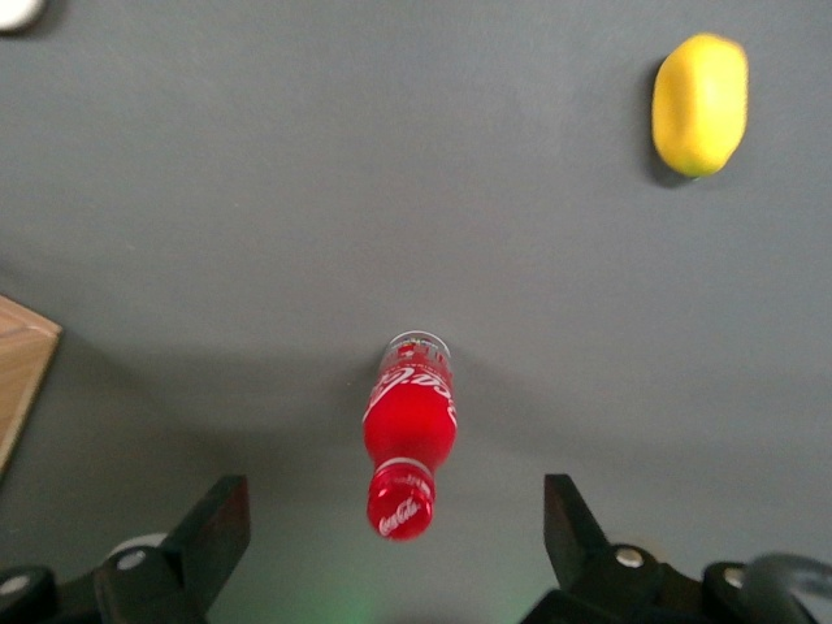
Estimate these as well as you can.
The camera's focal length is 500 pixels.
1. From the camera's angle, does the bottle @ [411, 412] head right if it's pushed at the yellow lemon?
Yes.
2. Were the yellow lemon moved across to the gripper's other side, would it appear right of the gripper in the image?
No.
